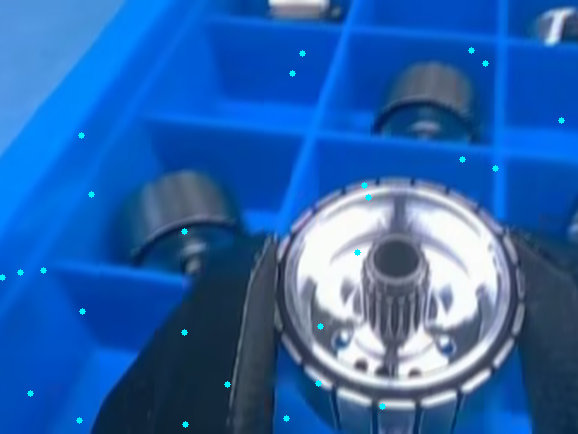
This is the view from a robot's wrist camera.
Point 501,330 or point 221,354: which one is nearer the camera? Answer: point 221,354
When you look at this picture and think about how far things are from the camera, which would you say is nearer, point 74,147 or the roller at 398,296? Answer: roller at 398,296
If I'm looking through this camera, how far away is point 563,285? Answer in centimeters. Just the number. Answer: 8.0
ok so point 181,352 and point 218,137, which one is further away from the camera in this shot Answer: point 218,137
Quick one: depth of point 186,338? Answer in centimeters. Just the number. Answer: 7.5
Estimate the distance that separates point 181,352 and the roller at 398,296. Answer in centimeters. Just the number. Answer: 3.3
